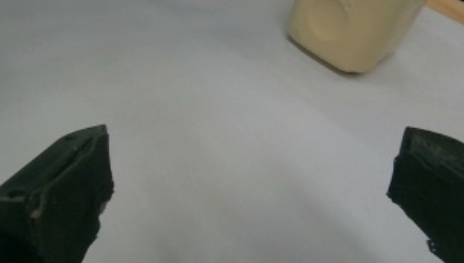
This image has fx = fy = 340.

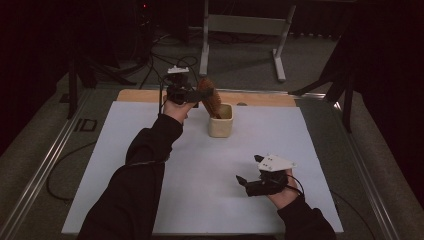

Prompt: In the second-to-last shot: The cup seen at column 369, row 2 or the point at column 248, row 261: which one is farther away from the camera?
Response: The cup seen at column 369, row 2.

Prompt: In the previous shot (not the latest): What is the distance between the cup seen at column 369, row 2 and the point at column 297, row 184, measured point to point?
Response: 128 mm.

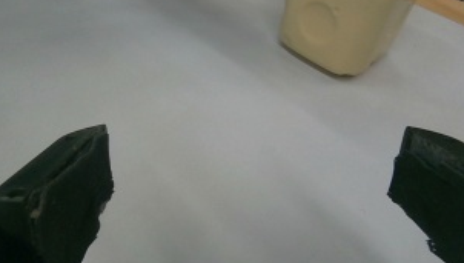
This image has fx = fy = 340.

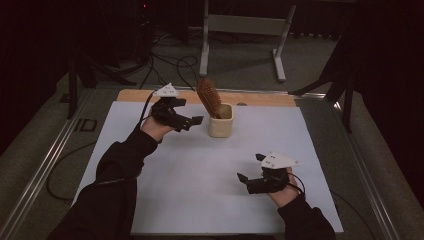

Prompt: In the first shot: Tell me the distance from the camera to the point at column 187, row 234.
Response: 180 mm.

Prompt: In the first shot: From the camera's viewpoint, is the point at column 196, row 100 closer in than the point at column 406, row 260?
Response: No.

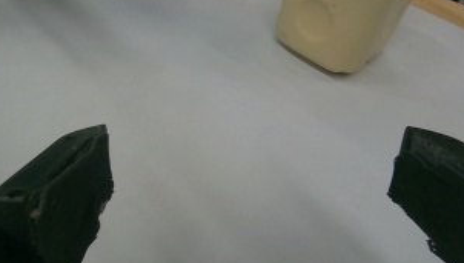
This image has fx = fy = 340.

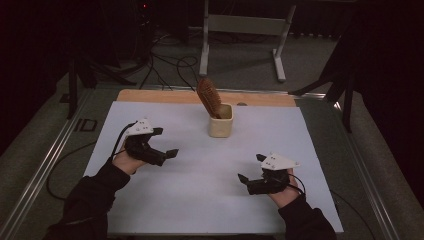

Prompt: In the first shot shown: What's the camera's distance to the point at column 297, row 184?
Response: 208 mm.

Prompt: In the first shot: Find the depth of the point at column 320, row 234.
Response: 190 mm.

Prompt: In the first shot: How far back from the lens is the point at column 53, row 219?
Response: 63 mm.

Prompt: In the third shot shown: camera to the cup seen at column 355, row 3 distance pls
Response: 221 mm.

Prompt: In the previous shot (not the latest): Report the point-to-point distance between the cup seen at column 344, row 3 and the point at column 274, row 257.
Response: 169 mm.

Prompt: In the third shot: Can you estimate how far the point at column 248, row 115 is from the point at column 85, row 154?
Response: 174 mm.

